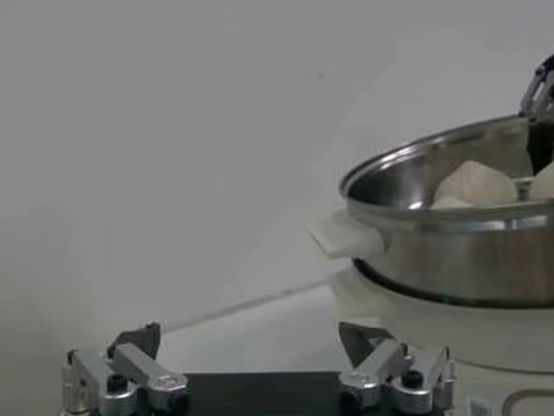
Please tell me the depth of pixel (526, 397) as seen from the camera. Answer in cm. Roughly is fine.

around 33 cm

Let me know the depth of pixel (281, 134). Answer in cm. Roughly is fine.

around 69 cm

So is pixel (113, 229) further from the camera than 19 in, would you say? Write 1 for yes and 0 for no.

1

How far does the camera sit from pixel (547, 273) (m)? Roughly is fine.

around 0.30 m

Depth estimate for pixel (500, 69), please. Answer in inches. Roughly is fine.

around 28 in

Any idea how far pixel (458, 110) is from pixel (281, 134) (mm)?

around 273 mm

